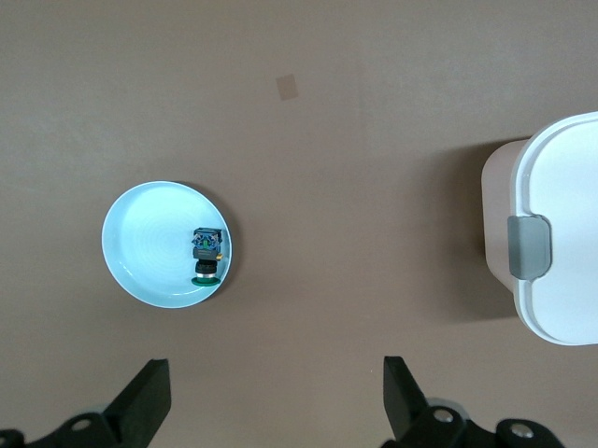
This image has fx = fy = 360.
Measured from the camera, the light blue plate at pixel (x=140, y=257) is 533 millimetres away.
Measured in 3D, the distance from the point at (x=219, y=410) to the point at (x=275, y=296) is 219 millimetres.
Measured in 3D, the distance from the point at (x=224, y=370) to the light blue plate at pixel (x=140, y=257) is 218 millimetres.
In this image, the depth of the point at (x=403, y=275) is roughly 525 millimetres.
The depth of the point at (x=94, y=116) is 496 millimetres.
